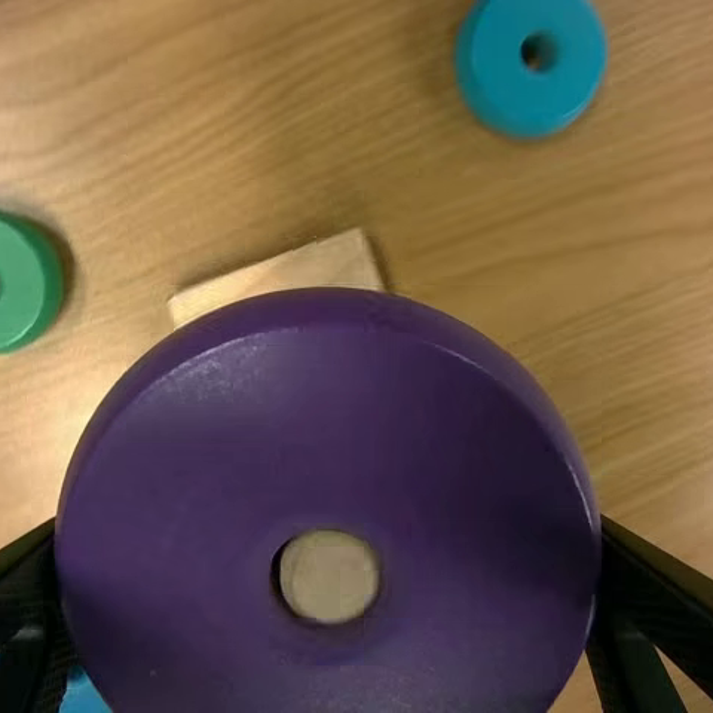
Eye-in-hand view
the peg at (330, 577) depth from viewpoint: 0.08 m
